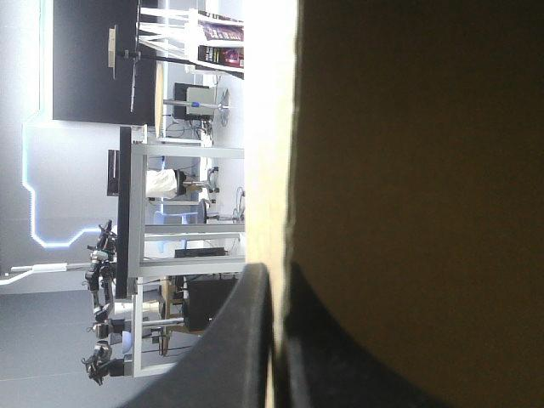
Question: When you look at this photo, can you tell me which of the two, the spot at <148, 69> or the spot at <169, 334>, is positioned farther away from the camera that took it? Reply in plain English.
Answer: The spot at <148, 69> is farther.

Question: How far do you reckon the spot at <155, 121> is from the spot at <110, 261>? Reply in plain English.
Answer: Best guess: 9.5 feet.

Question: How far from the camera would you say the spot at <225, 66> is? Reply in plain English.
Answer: It's about 8.1 feet away.

